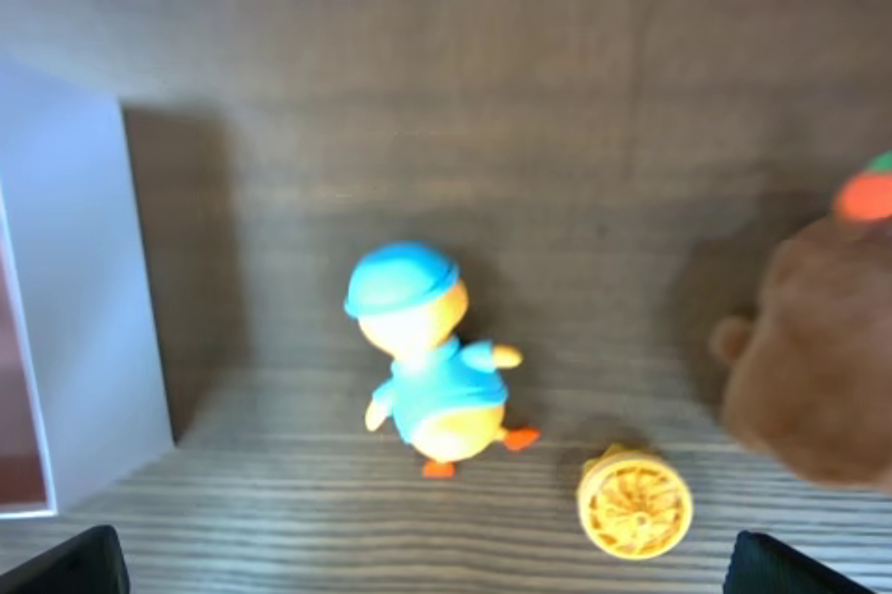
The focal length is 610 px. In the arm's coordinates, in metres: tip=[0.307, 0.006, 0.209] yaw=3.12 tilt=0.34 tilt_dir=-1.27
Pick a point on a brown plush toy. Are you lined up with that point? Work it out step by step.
Brown plush toy: at (859, 401)
Spot straight below the gripper: (477, 368)
Error right in the picture: about 0.135 m
Error up in the picture: about 0.000 m
Picture right, in the arm's axes = (cos(yaw), sin(yaw)) = (cos(3.12), sin(3.12)) = (-1.000, 0.022)
Picture up, in the arm's axes = (-sin(yaw), cos(yaw)) = (-0.022, -1.000)
Move = error right * picture right + error up * picture up = 0.135 * (-1.000, 0.022) + 0.000 * (-0.022, -1.000) = (-0.135, 0.003) m
Goal = tip + move = (0.307, 0.006) + (-0.135, 0.003) = (0.172, 0.009) m
Distance to move = sqrt((-0.135)^2 + 0.003^2) = 0.135 m
Lined up (within 0.02 m)? 0.135 >= 0.02, so no
